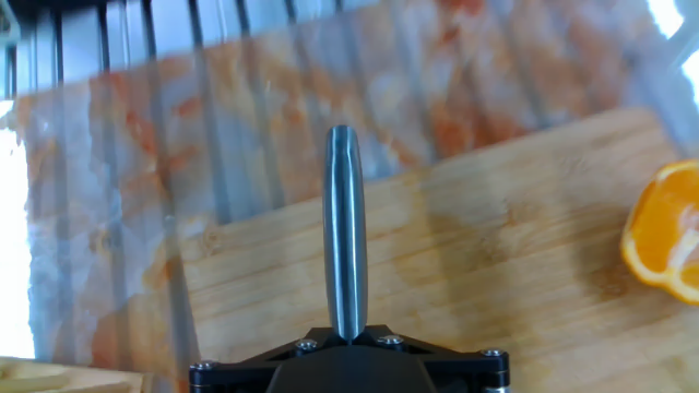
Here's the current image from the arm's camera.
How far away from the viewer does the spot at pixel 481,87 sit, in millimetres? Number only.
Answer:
380
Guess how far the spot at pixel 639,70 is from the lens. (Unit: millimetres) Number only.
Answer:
377
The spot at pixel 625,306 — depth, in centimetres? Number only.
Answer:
30.5
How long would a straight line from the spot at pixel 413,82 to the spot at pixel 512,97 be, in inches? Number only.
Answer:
3.0
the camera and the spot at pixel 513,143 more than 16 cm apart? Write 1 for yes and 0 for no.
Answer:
1
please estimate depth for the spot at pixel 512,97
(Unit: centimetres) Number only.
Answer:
37.5
